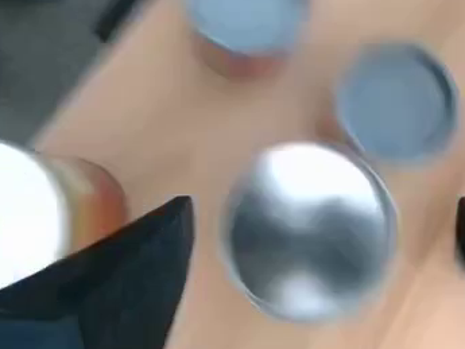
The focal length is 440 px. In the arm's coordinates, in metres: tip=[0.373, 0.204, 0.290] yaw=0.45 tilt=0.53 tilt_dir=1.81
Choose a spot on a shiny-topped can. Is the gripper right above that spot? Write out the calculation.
Shiny-topped can: at (309, 228)
Where the gripper would land: (297, 210)
Gap right in the picture ≈ 0.005 m
Gap up in the picture ≈ -0.007 m
Picture right, in the arm's axes = (cos(yaw), sin(yaw)) = (cos(0.45), sin(0.45)) = (0.900, 0.435)
Picture up, in the arm's axes = (-sin(yaw), cos(yaw)) = (-0.435, 0.900)
Move = gap right × picture right + gap up × picture up = 0.005 × (0.900, 0.435) + (-0.007) × (-0.435, 0.900) = (0.008, -0.004) m
Goal = tip + move = (0.373, 0.204) + (0.008, -0.004) = (0.381, 0.200) m
Distance to move = √(0.008² + (-0.004)²) = 0.009 m
Lined up (within 0.02 m)? 0.009 < 0.02, so yes
